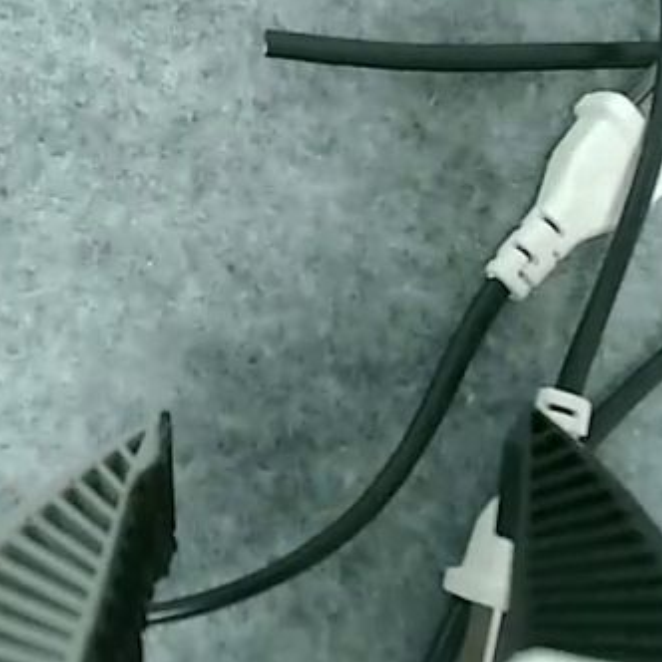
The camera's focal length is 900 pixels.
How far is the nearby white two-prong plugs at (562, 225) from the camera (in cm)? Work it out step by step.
Physical size: about 3.5 cm
Opposite edges: (523, 296), (632, 101)
Size in the image = sqrt((632 - 523)^2 + (296 - 101)^2) = 223 px
Depth = focal length * physical size / size in the image = 900 * 3.5 / 223 = 14.1 cm
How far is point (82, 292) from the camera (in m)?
0.135
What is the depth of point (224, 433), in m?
0.137
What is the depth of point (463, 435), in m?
0.143
